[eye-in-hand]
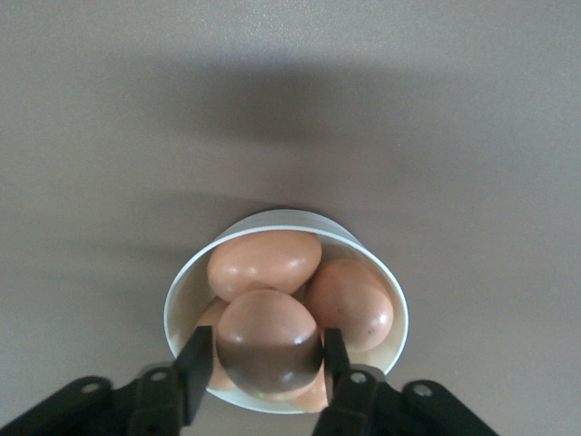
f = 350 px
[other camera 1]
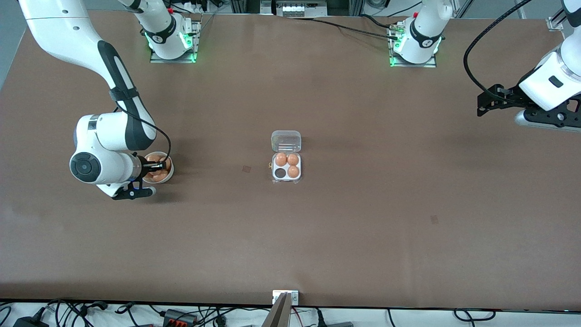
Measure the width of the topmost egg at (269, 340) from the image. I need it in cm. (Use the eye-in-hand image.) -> 4.3
